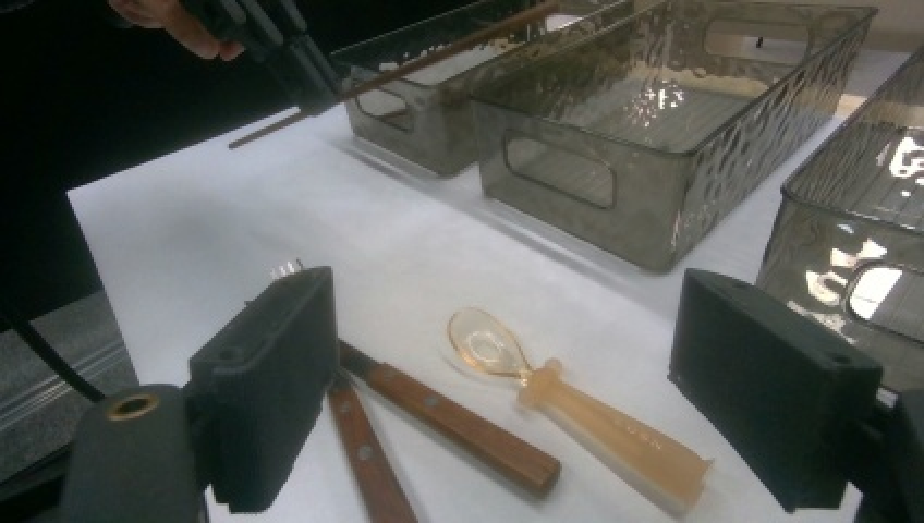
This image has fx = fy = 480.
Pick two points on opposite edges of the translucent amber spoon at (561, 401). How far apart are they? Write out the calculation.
True size ≈ 13.6 cm
Opposite edges: (450, 328), (701, 494)
Size in pixels = sqrt((701 - 450)^2 + (494 - 328)^2) = 301 px
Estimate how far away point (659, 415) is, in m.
0.20
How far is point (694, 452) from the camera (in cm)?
19.0
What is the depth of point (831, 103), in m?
0.35
